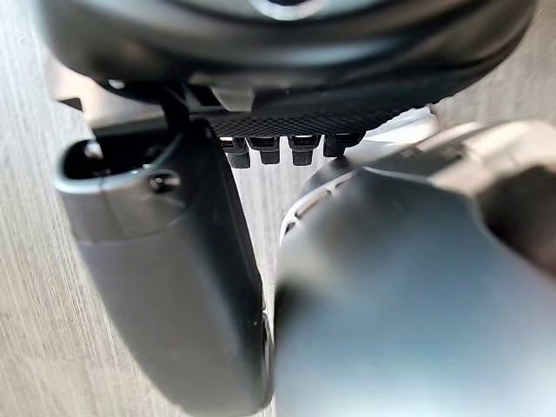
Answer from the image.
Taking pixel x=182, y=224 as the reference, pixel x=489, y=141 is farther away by 8.0 centimeters.
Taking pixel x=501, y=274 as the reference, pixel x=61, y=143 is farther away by 67.4 centimeters.
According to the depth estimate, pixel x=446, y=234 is 7.8 centimeters from the camera.
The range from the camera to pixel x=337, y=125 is 8.4 centimeters.
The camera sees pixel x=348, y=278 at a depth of 7.6 centimeters.
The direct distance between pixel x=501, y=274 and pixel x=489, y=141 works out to 9.6 centimeters.
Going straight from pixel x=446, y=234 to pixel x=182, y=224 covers 7.3 centimeters.
